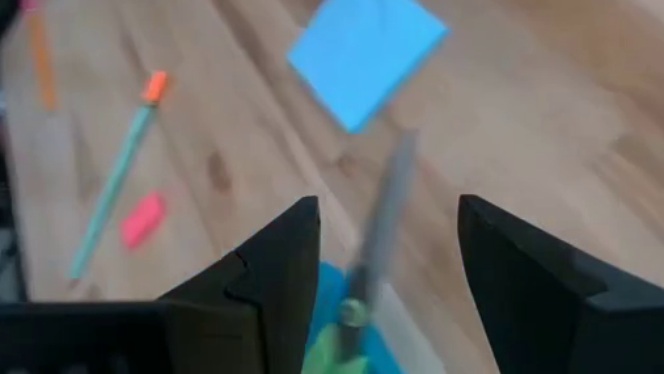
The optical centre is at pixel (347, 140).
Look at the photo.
Q1. From the gripper's fingertips, what is the position of the blue notepad, in m? Axes: x forward, y right, z up.
A1. (0.131, -0.004, 0.074)

Q2. What is the position of the green-handled scissors relative to the gripper's fingertip point, as x, y, z in m with camera axes x forward, y right, z up?
A2. (0.076, -0.018, -0.075)

